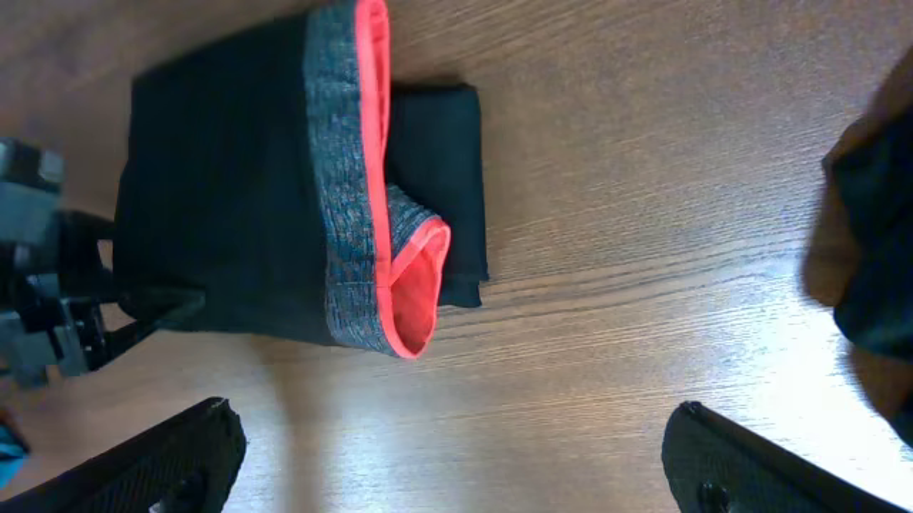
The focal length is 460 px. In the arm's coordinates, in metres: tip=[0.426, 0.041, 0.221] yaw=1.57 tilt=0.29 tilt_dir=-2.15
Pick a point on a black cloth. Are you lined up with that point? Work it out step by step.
Black cloth: pixel (873, 171)
Spot straight below the gripper: (538, 217)
Gap right in the picture ≈ 0.179 m
Gap up in the picture ≈ 0.036 m
Picture right, in the arm's axes = (cos(yaw), sin(yaw)) = (cos(1.57), sin(1.57)) = (0.001, 1.000)
Picture up, in the arm's axes = (-sin(yaw), cos(yaw)) = (-1.000, 0.001)
Move = gap right × picture right + gap up × picture up = 0.179 × (0.001, 1.000) + 0.036 × (-1.000, 0.001) = (-0.036, 0.179) m
Target = tip + move = (0.426, 0.041) + (-0.036, 0.179) = (0.390, 0.220) m
Distance to move = √((-0.036)² + 0.179²) = 0.183 m
Lined up (within 0.02 m)? 0.183 ≥ 0.02, so no
